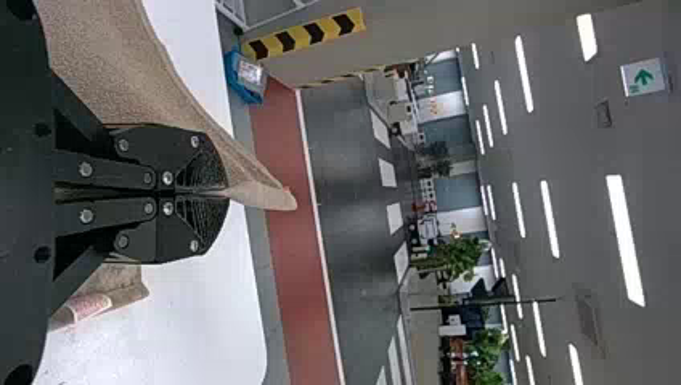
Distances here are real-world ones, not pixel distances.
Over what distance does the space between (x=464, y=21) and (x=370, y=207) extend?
339.2 cm

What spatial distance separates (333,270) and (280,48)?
203.0 cm

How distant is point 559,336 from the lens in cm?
618.6

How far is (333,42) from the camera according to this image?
2219 millimetres

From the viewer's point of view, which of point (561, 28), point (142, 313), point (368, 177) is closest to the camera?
point (142, 313)

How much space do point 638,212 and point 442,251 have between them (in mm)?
6167

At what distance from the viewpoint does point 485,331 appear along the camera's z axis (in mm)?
12312

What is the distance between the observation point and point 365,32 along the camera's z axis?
7.030 feet

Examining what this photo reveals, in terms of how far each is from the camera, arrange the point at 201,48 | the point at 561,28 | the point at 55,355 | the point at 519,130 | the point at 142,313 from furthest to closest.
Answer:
the point at 519,130 > the point at 561,28 > the point at 201,48 > the point at 142,313 > the point at 55,355

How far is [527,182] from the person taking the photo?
6890 mm

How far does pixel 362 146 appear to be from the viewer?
5526 millimetres

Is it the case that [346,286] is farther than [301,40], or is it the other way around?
[346,286]

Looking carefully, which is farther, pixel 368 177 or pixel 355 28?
pixel 368 177

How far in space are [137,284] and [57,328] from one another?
7.1 centimetres

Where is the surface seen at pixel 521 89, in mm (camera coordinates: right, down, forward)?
(3158, -1841, 6241)

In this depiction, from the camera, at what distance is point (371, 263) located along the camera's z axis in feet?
15.666

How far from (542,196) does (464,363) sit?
23.567ft

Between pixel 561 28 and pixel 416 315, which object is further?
pixel 416 315

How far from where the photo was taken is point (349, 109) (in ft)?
16.626

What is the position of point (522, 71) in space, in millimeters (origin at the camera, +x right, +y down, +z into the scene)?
(2949, -1998, 5770)

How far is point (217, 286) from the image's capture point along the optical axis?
1.402 feet

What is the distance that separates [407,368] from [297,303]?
405.1 centimetres

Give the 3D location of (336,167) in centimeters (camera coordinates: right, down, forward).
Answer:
(-10.6, -26.8, 399.4)
